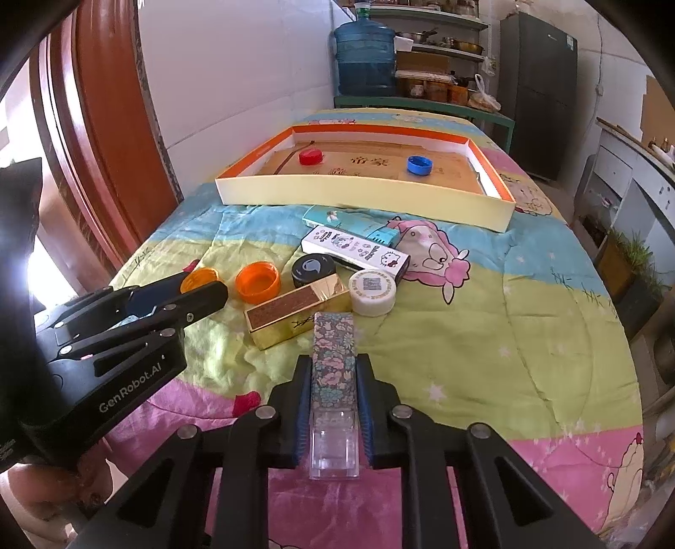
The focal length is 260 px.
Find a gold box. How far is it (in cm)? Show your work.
Pixel: (275, 321)
Edges: (250, 332), (348, 290)
Span in pixels = √((348 - 250)² + (332 - 290)²) = 107 px
Actual span ≈ 5.9 cm
Distance from the camera = focal length · actual span / span in pixels = 260 · 5.9 / 107 = 14.3 cm
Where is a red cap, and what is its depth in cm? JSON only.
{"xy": [310, 157], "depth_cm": 29.2}
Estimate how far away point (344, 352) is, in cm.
11.6
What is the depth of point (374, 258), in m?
0.172
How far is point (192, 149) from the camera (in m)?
0.285
